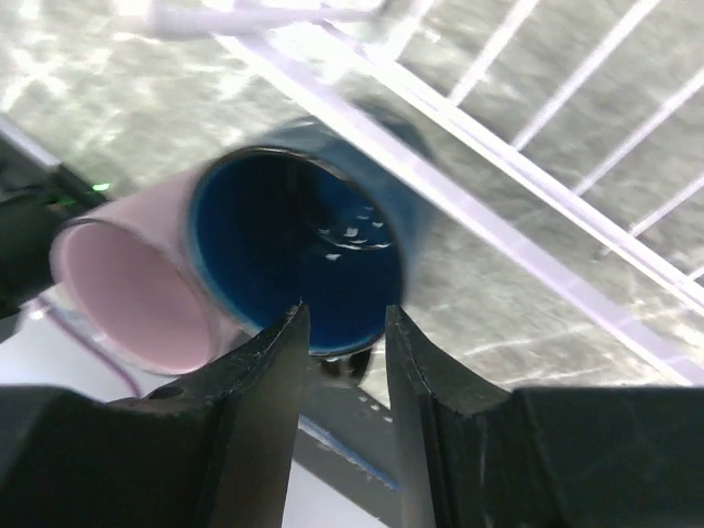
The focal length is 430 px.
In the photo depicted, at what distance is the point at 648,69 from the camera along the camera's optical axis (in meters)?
0.165

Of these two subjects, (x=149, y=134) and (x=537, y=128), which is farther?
(x=149, y=134)

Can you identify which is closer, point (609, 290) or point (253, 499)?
point (253, 499)

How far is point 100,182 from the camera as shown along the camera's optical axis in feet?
0.949

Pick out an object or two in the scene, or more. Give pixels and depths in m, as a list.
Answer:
- navy mug (297, 260): 0.220 m

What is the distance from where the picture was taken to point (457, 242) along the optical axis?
0.228 metres

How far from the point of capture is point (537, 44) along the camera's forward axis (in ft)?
0.563

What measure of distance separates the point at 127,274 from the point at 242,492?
7.68 inches

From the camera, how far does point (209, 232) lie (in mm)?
174

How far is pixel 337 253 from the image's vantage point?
0.771 feet

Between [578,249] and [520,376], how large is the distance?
0.300ft

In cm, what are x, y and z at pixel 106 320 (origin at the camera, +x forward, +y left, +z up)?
(22.2, 13.2, -3.1)

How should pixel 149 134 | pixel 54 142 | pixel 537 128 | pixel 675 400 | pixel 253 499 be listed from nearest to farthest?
pixel 675 400
pixel 253 499
pixel 537 128
pixel 149 134
pixel 54 142

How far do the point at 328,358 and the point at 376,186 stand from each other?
8.0cm

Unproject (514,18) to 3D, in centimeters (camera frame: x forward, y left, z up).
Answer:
(17.0, -6.1, 9.6)

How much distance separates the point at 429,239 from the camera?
232 millimetres

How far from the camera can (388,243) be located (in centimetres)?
23.2

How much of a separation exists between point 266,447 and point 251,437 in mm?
14
